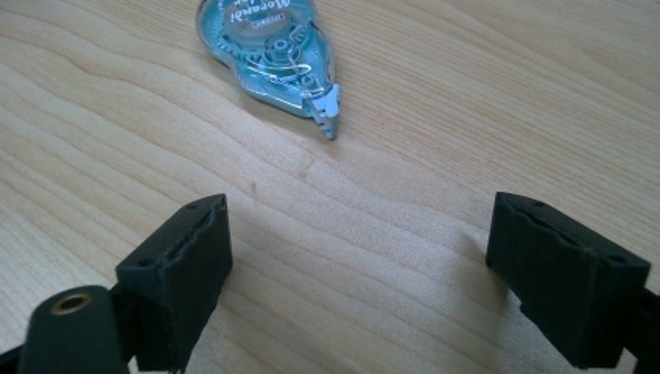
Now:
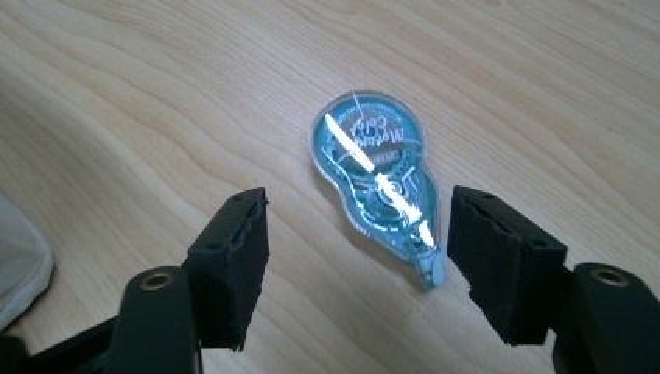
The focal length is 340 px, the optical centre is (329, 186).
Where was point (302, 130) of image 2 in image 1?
[193, 28]
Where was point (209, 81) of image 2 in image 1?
[94, 0]
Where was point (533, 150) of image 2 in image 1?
[429, 18]
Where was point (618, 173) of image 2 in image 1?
[513, 27]
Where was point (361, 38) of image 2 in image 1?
out of view
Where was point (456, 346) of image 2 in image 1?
[366, 185]
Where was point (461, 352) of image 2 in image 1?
[371, 190]
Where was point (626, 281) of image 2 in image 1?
on the gripper
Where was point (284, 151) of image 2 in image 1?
[174, 47]
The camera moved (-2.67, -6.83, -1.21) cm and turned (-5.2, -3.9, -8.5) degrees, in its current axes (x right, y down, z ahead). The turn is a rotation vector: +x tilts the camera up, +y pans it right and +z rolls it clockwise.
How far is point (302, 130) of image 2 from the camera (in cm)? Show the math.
Match in image 1: (193, 28)
Lens distortion: small
Without the rotation = (193, 28) rotated by (5.2, 3.9, 8.5) degrees = (241, -25)
Shift in y = -25 - 130 = -155 px
Pixels from centre = -25 - 186 = -211 px
Depth = (focal length * move down - pixels from centre * move ahead) / shift = (340 * (-6.83) - (-211) * (-1.21)) / (-155) = (-2322.2 - 255.31) / (-155) = -2577.51 / (-155) = 16.6 cm
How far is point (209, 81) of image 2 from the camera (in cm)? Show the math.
Match in image 1: (94, 0)
Lens distortion: small
Without the rotation = (94, 0) rotated by (5.2, 3.9, 8.5) degrees = (146, -66)
Shift in y = -66 - 81 = -147 px
Pixels from centre = -66 - 186 = -252 px
Depth = (focal length * move down - pixels from centre * move ahead) / shift = (340 * (-6.83) - (-252) * (-1.21)) / (-147) = (-2322.2 - 304.92) / (-147) = -2627.12 / (-147) = 17.9 cm
